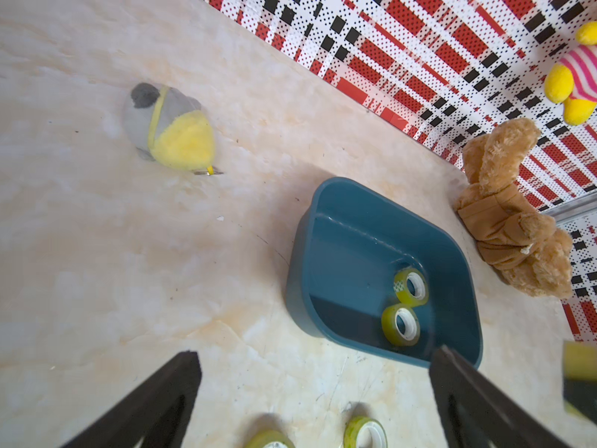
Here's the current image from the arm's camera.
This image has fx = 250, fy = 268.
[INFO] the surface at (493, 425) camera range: 2.4 inches
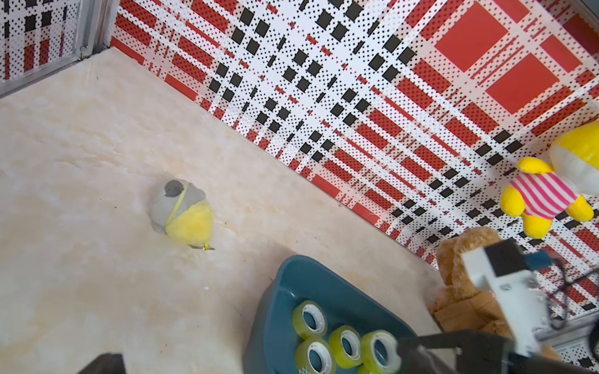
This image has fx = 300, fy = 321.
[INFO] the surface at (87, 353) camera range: 9.6 inches
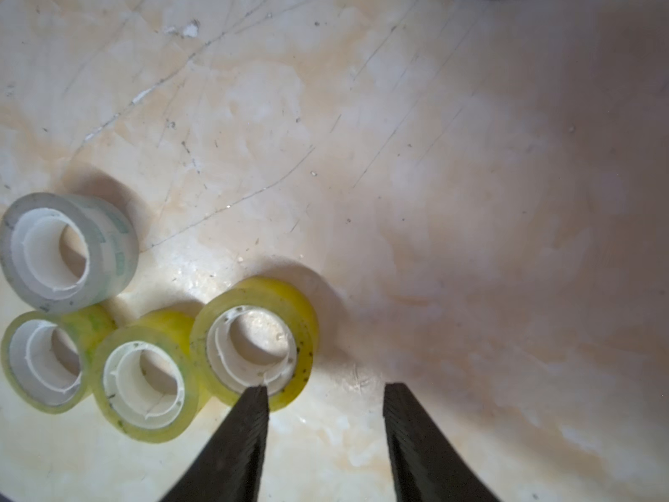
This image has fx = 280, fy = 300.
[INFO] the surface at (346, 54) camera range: 4.4 inches
